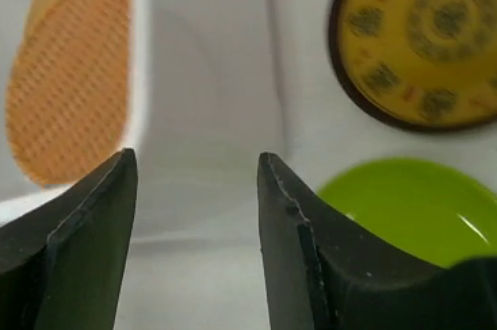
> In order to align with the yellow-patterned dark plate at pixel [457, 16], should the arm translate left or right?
right
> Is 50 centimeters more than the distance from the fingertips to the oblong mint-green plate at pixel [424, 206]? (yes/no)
yes
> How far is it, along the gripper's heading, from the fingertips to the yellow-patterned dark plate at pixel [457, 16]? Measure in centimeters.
~17 centimeters
